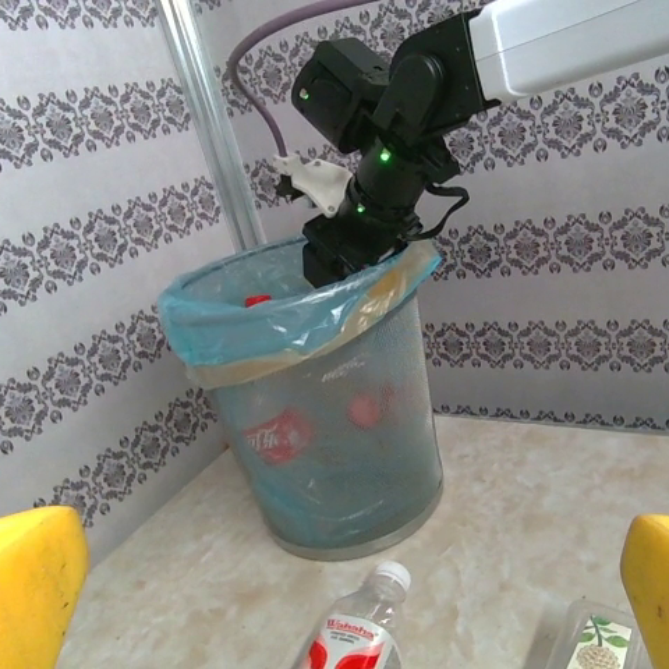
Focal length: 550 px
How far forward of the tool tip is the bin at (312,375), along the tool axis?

That'd be 326 mm.

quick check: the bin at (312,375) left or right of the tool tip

Left for the bin at (312,375).

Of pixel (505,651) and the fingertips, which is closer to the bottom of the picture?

Pixel (505,651) is closer to the bottom edge than the fingertips.

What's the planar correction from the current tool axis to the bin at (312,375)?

It's 33 mm left and 155 mm down.

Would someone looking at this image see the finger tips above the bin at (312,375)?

No.

